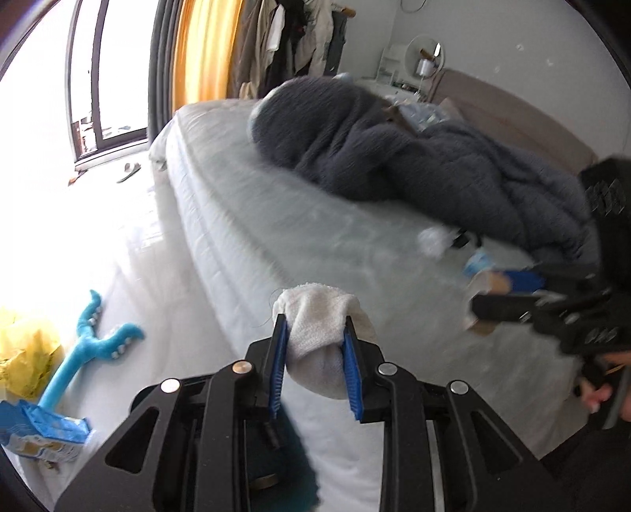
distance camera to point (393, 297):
21.0cm.
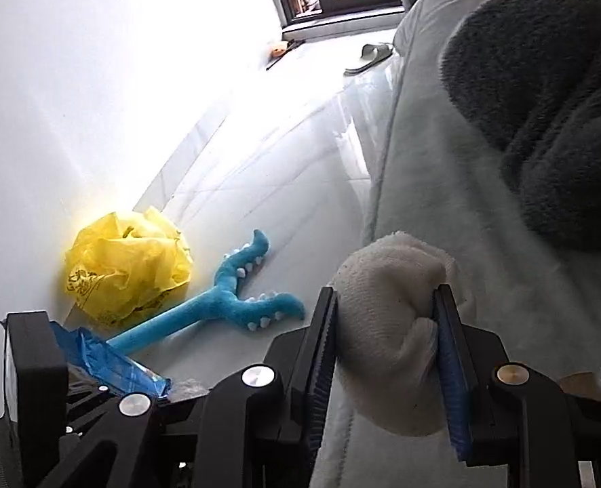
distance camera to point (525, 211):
27.3cm.
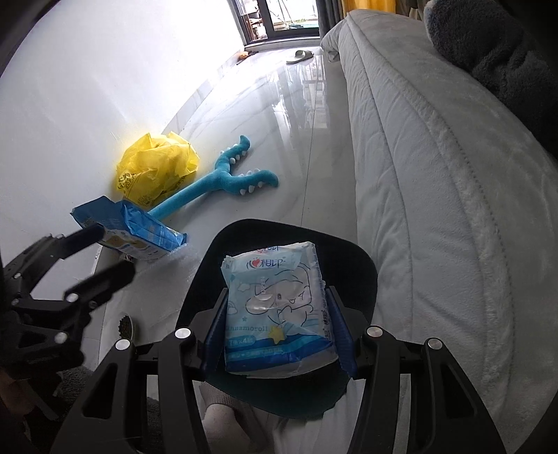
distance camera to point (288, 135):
75.6cm.
